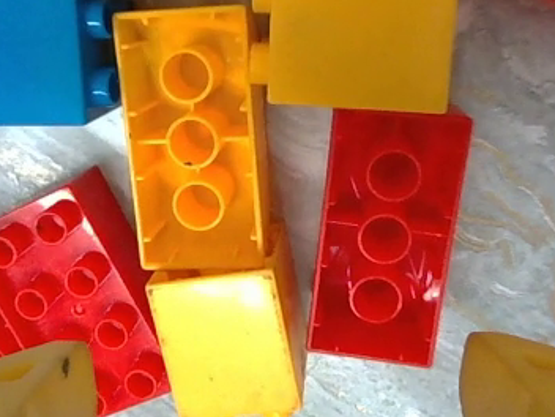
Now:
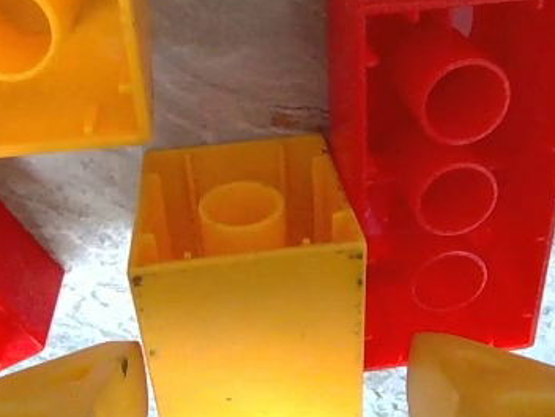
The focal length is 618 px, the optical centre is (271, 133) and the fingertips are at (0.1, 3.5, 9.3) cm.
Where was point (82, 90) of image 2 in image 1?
[232, 238]
